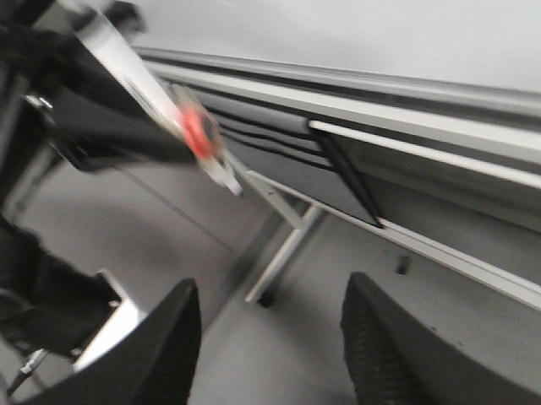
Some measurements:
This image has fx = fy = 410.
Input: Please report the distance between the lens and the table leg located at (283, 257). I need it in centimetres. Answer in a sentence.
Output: The table leg located at (283, 257) appears at a camera distance of 133.2 cm.
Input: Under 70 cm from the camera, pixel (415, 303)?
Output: no
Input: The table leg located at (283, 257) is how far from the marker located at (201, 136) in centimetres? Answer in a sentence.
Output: A straight line from the marker located at (201, 136) to the table leg located at (283, 257) would be 114.6 cm long.
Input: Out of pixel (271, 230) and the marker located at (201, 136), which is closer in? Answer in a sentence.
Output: Comparing how far pixel (271, 230) and the marker located at (201, 136) are from the camera, the nearer is the marker located at (201, 136).
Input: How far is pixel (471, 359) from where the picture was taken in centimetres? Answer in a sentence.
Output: Pixel (471, 359) has a depth from the camera of 7.3 cm.
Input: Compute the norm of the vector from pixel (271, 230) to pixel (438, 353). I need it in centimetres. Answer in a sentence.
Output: The distance from pixel (271, 230) to pixel (438, 353) is 129.6 cm.
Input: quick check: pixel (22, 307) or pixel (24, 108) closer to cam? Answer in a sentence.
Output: When pixel (22, 307) and pixel (24, 108) are compared by distance to the camera, the closer is pixel (24, 108).
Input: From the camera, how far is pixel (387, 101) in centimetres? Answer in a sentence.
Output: The photo places pixel (387, 101) at a depth of 38.7 cm.
